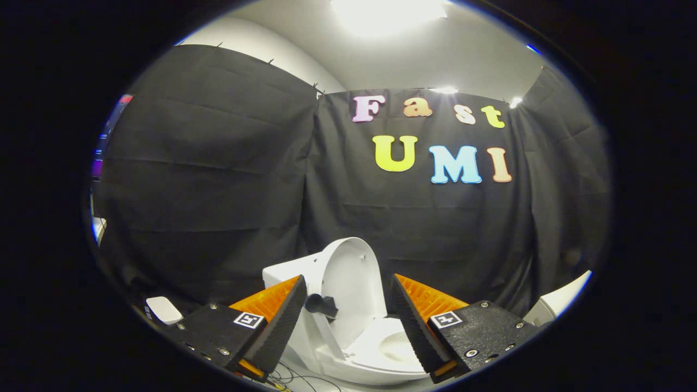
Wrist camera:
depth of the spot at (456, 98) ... 112.0 cm
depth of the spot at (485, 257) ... 87.5 cm
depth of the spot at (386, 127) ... 127.1 cm
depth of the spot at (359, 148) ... 126.4 cm
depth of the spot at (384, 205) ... 114.3 cm
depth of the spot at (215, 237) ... 67.5 cm
